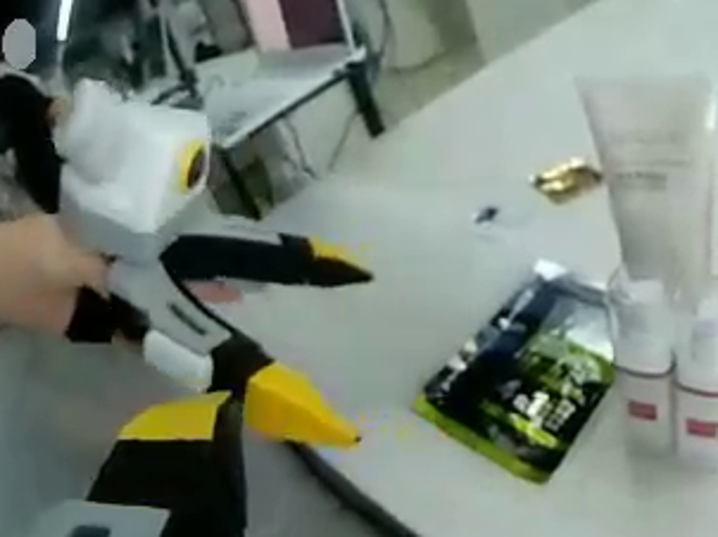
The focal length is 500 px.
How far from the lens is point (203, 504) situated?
0.08 m

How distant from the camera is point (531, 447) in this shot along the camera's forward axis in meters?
0.27

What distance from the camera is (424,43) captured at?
137.63 inches

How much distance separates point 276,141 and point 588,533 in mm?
996

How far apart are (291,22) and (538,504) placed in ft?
2.61

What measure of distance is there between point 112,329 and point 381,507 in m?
0.19

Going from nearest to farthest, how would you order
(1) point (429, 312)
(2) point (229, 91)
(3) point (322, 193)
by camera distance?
(1) point (429, 312)
(3) point (322, 193)
(2) point (229, 91)

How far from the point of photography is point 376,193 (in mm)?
619

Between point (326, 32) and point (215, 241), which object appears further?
point (326, 32)

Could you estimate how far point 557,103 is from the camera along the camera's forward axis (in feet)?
2.06

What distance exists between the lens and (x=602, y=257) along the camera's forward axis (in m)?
0.36

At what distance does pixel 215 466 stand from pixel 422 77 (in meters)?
3.66

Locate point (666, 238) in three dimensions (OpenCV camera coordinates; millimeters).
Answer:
(137, -10, 197)

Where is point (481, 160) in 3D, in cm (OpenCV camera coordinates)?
(14.5, -12.9, 57.9)

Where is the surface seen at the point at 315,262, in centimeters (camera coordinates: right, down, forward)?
(-2.8, -0.3, 32.4)

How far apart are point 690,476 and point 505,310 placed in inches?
7.43

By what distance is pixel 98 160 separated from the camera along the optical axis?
0.21 m

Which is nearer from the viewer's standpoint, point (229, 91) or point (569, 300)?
point (569, 300)

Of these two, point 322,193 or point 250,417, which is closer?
point 250,417

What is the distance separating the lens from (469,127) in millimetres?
671

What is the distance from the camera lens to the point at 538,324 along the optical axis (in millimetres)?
337

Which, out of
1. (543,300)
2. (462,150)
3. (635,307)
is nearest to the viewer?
(635,307)

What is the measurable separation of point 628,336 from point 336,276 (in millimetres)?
195
